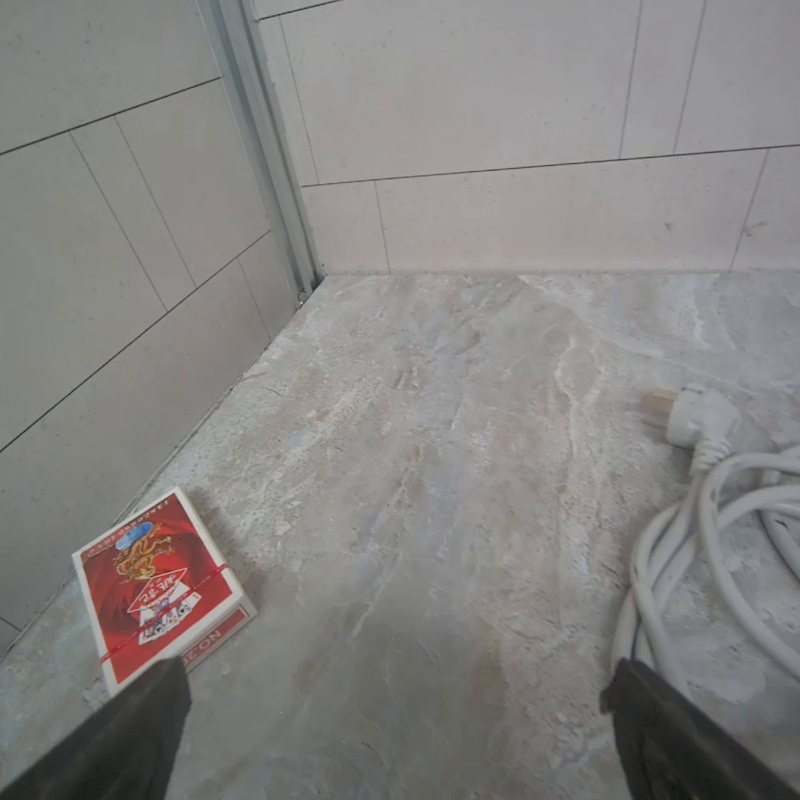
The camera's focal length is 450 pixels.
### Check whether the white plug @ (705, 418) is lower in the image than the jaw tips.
No

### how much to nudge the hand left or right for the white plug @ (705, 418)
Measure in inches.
Right 5.8 in

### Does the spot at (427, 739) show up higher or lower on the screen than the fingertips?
Lower

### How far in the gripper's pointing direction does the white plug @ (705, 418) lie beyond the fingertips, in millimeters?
~129 mm

